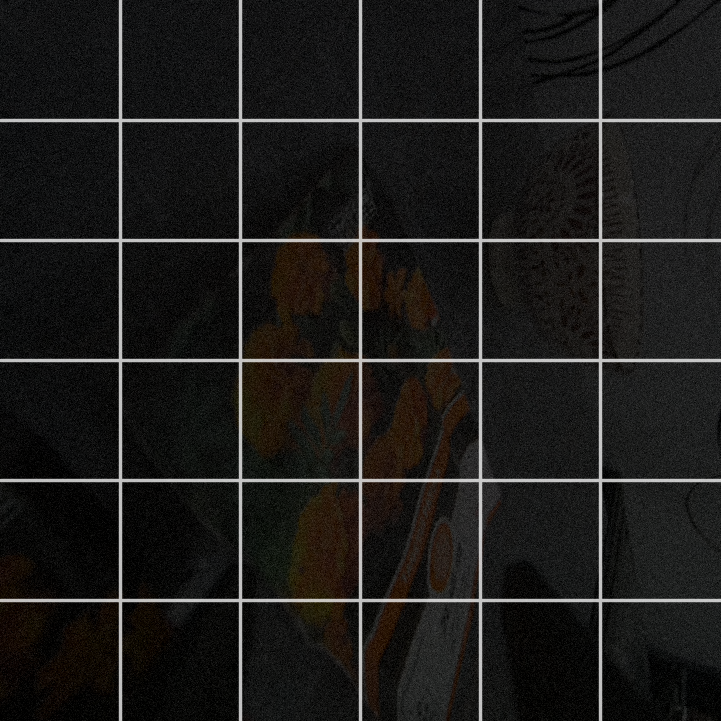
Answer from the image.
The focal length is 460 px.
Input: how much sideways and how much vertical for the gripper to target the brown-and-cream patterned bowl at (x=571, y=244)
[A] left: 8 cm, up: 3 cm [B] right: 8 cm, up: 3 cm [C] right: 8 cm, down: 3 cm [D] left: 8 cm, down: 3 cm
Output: [B]
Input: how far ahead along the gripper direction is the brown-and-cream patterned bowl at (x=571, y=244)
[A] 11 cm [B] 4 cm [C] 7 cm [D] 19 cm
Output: [A]
